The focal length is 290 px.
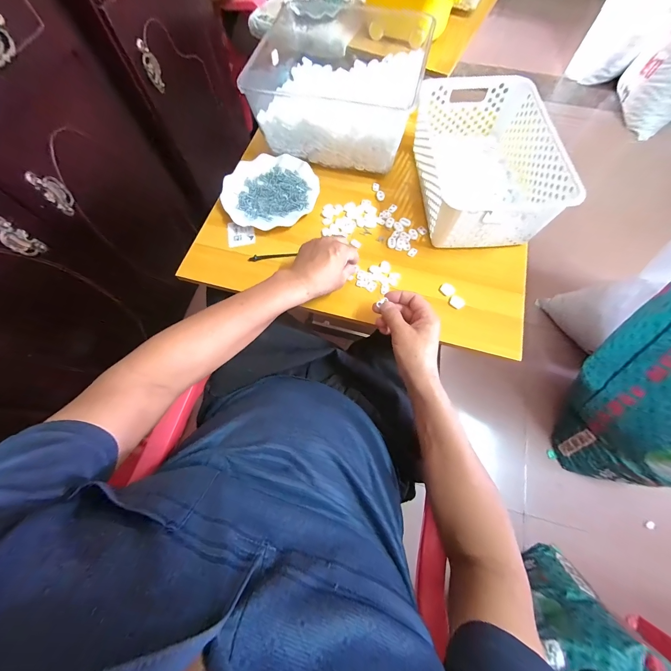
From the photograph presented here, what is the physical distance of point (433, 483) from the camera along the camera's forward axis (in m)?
0.36

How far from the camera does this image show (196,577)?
7.04 inches

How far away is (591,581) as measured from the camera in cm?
121.2

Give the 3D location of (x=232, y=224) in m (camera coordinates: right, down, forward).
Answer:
(-0.198, -0.213, 0.546)

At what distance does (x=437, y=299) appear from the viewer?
0.48 meters

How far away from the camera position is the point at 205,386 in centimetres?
47.6

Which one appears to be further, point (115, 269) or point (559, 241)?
point (559, 241)

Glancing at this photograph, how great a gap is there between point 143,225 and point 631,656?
1.32m

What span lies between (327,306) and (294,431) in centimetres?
22.1

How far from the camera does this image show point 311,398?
0.40 m

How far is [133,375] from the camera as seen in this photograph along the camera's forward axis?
1.009 ft

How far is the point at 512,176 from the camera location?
0.53m

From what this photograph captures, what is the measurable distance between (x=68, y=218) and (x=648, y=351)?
3.929 feet

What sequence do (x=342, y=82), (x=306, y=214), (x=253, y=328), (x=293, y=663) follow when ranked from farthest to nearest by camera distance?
(x=342, y=82)
(x=306, y=214)
(x=253, y=328)
(x=293, y=663)

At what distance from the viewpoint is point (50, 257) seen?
55.2 cm

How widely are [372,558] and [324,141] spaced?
24.61 inches

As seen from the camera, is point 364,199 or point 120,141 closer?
point 364,199

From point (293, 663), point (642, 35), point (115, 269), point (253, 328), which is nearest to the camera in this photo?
point (293, 663)

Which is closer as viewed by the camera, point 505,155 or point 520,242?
point 520,242

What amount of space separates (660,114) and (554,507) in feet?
6.02

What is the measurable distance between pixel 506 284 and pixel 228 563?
517 millimetres

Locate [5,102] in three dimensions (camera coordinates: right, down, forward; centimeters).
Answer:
(-52.3, -36.8, 45.1)

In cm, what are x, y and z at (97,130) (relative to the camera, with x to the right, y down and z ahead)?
(-50.0, -43.2, 60.0)
